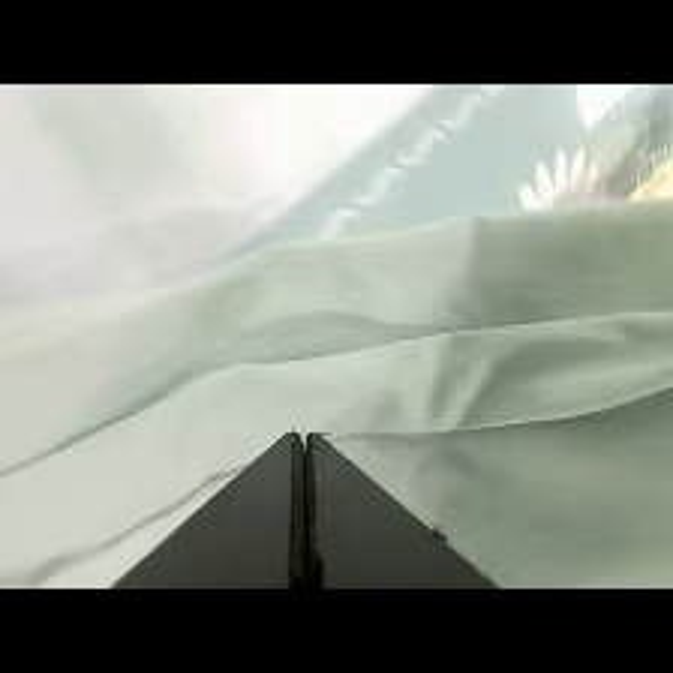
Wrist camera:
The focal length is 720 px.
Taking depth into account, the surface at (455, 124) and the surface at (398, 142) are four centimetres apart.
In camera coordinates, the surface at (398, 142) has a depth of thirty-five centimetres.
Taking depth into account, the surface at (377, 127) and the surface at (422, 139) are three centimetres apart.
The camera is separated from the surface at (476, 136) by thirty-eight centimetres.
